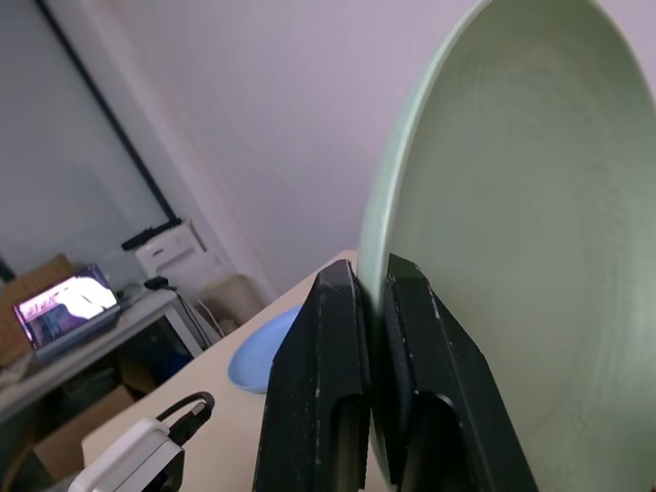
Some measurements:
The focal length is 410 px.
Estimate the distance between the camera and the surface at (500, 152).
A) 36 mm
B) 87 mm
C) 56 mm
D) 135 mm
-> D
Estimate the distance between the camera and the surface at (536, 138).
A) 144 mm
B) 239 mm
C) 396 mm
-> A
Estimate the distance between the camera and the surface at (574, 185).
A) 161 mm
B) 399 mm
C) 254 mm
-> A
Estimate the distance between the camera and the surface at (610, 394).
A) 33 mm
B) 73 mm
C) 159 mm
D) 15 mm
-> C
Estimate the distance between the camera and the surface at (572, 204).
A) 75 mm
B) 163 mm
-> B
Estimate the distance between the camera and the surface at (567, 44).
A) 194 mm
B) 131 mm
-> B
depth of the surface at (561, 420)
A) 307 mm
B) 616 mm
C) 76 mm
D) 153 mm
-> D
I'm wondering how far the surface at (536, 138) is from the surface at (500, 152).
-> 20 mm
